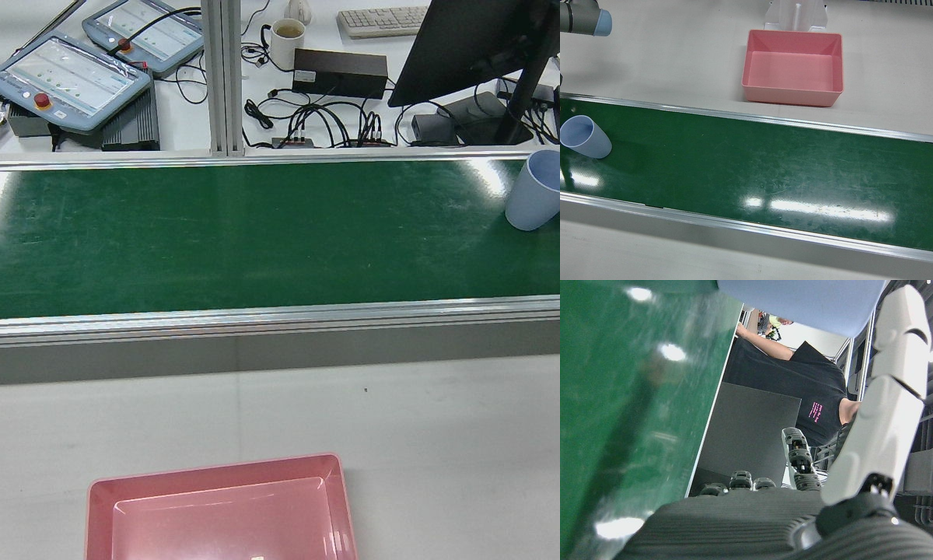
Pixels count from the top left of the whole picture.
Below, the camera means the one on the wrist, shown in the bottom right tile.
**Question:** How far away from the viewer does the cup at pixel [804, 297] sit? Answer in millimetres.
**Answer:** around 153 millimetres

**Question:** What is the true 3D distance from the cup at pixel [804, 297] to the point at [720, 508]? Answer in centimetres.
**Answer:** around 12.5 centimetres

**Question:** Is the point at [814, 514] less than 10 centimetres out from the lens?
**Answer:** yes

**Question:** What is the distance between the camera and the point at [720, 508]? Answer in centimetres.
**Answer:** around 9.0 centimetres

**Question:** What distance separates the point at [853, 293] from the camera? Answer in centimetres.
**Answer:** around 14.2 centimetres

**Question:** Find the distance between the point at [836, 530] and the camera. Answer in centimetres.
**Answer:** around 7.1 centimetres

